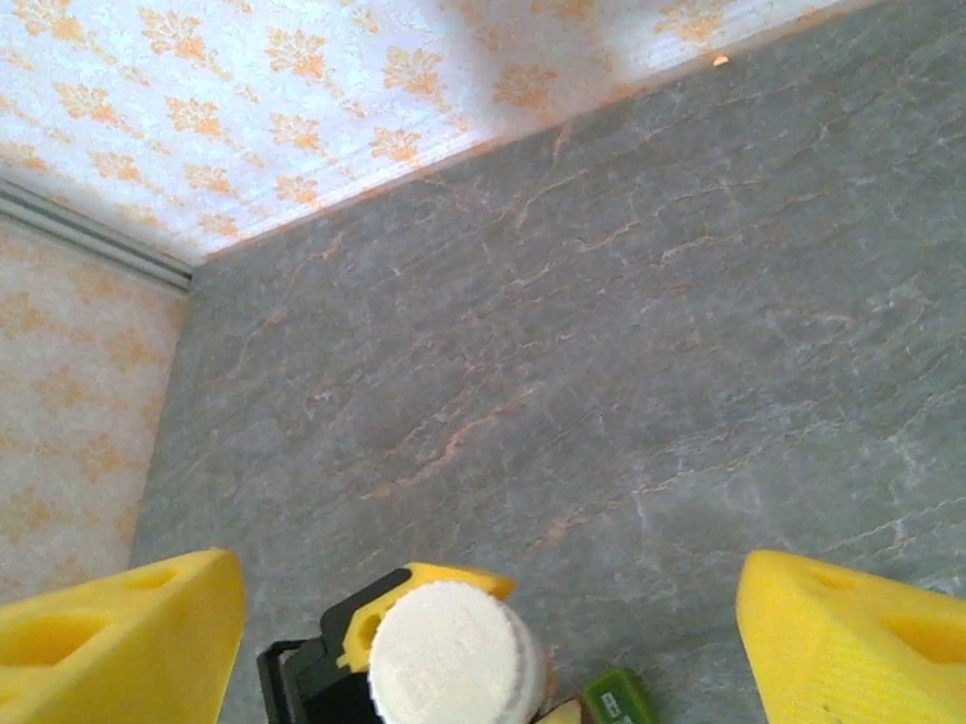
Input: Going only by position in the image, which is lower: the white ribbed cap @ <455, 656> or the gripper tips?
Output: The white ribbed cap @ <455, 656>
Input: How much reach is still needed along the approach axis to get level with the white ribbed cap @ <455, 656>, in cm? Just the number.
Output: 3.4
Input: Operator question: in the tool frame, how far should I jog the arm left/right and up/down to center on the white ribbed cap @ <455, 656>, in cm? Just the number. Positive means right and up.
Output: -0.9, -6.4
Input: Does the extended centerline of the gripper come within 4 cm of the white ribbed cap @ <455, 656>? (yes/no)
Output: No
